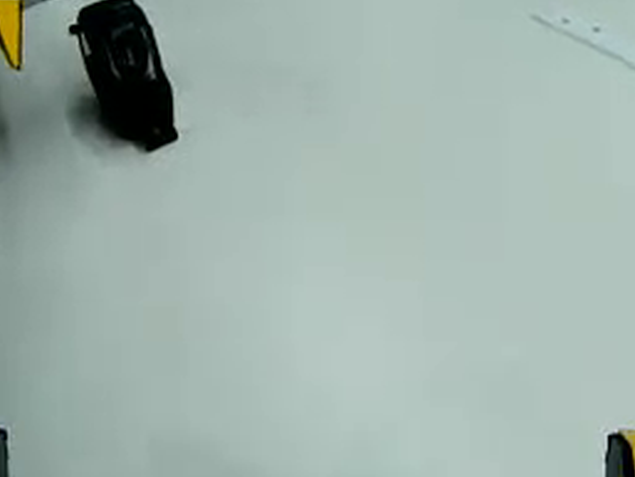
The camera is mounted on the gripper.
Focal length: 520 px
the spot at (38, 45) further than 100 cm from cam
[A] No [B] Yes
A
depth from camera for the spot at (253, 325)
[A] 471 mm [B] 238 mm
B
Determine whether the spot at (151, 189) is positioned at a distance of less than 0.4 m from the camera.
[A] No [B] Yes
B
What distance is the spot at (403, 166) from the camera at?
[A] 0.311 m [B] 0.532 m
A
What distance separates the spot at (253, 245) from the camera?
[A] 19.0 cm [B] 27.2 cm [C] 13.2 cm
B
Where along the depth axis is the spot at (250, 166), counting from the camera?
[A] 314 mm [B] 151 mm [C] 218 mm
A
